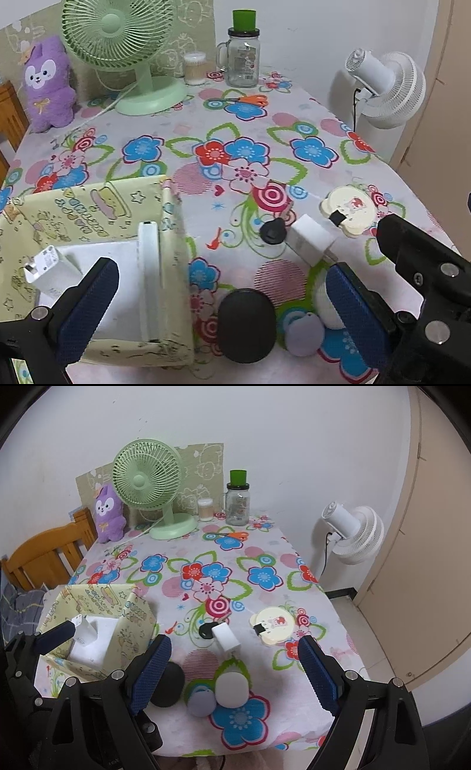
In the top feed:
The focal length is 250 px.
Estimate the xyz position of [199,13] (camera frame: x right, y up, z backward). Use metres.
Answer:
(-0.085, 0.453, -0.518)

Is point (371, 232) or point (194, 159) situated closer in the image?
point (371, 232)

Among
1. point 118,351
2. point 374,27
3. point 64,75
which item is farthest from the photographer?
point 374,27

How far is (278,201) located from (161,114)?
1.010 ft

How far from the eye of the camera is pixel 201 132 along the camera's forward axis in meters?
0.438

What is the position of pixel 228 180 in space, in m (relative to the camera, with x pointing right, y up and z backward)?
(-0.010, 0.016, -0.358)

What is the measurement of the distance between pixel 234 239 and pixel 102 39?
0.379m

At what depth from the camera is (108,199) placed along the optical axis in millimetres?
223

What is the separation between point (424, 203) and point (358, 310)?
58.73 inches

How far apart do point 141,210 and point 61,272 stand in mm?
110

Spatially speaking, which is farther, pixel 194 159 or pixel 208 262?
pixel 194 159

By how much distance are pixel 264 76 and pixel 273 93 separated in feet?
0.360

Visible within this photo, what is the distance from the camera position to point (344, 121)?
0.992 metres

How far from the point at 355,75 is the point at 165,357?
820mm

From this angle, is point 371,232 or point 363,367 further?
point 371,232

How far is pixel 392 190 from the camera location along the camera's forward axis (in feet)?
1.146

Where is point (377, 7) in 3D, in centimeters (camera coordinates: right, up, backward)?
(53.7, 66.4, -62.6)

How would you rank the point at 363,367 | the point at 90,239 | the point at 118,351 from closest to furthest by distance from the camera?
the point at 118,351, the point at 363,367, the point at 90,239

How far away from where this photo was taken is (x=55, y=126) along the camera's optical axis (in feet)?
1.539

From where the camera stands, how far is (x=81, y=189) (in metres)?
0.212

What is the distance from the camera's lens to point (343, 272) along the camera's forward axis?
95mm

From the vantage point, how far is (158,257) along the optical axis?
21.8 cm

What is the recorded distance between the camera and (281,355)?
0.666 ft
